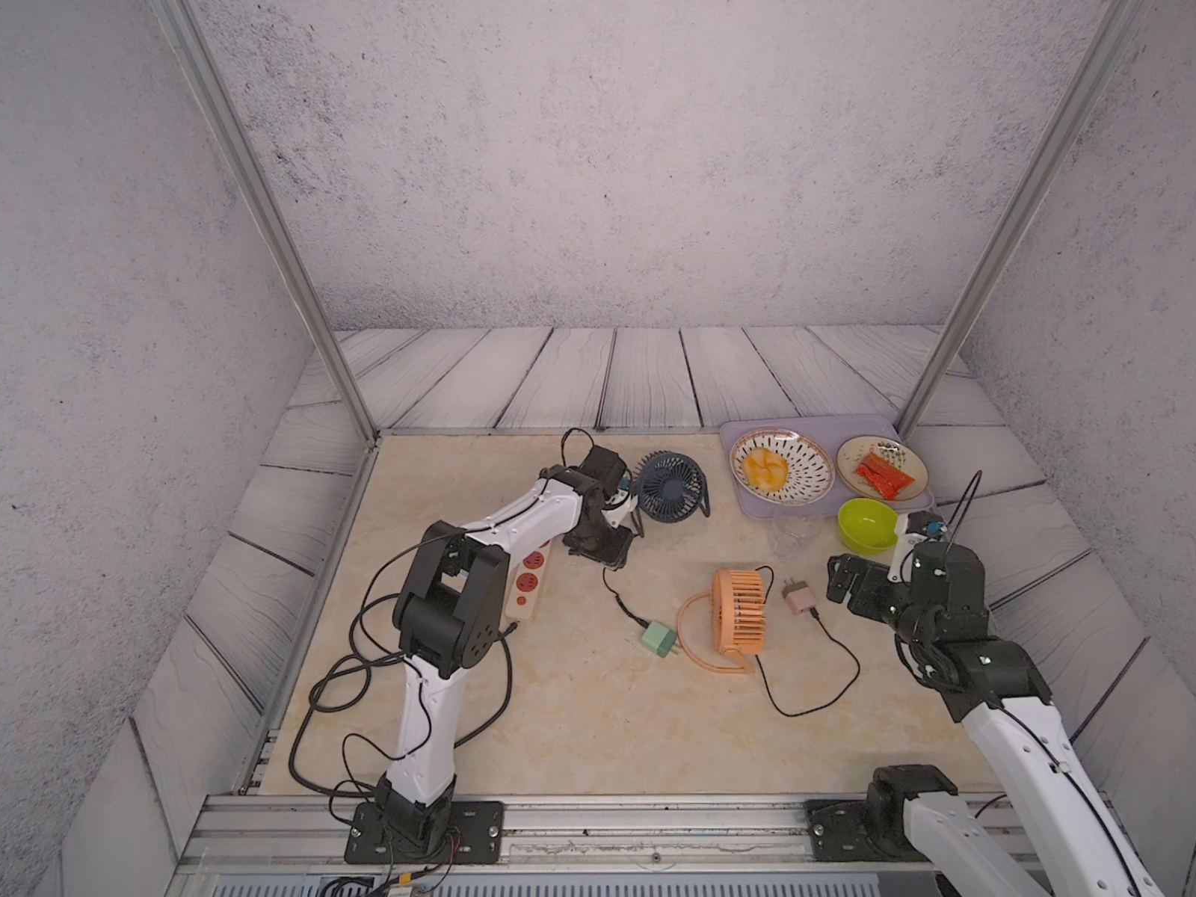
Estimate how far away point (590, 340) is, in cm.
109.7
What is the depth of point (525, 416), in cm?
124.6
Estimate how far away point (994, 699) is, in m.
0.499
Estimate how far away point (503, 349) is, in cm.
111.4
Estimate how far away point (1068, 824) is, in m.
0.434
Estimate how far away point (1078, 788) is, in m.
0.448
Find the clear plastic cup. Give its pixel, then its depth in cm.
(794, 529), 103.8 cm
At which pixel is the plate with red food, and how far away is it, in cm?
(875, 467), 113.1 cm
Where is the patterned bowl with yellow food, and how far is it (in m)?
(782, 466), 1.122 m
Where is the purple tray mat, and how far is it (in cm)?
(836, 432), 122.0 cm
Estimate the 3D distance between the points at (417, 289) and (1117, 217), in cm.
105.2
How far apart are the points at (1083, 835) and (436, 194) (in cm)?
106.1
